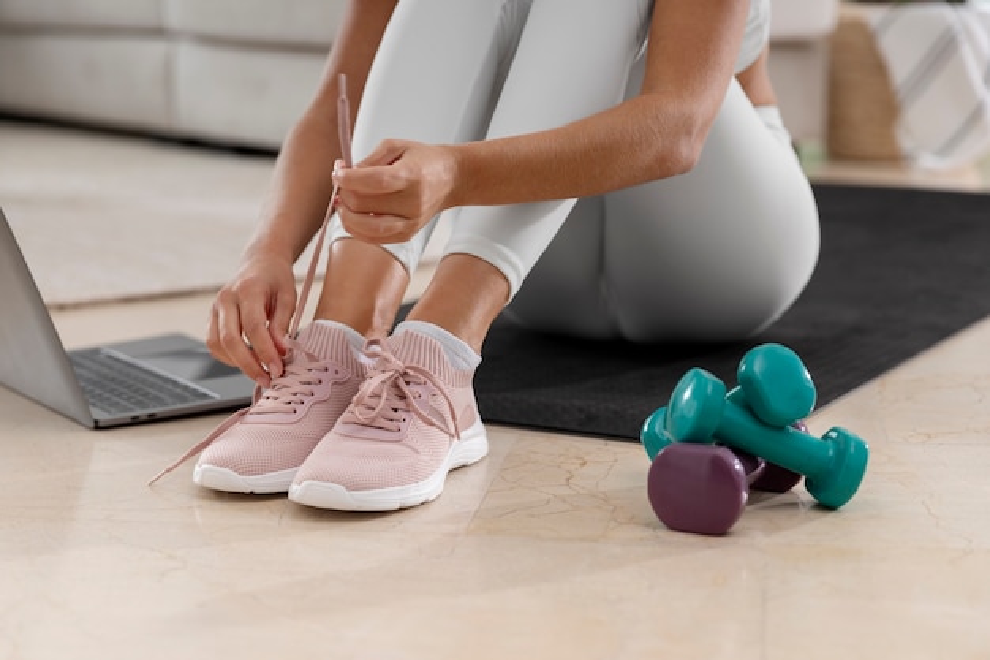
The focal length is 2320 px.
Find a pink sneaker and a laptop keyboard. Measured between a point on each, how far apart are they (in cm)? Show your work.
Pink sneaker: at (282, 418), depth ≈ 190.3 cm
Laptop keyboard: at (128, 385), depth ≈ 224.9 cm
Gap across the image ≈ 18.2 cm
Depth gap = 224.9 − 190.3 = 34.6 cm
Total distance = √(gap across the image² + depth gap²) = √(18.2² + 34.6²) = 39.1 cm
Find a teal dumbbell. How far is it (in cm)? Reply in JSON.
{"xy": [764, 439], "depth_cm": 182.7}
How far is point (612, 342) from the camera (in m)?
2.434
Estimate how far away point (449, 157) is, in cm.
179.8
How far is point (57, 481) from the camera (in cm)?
194.5
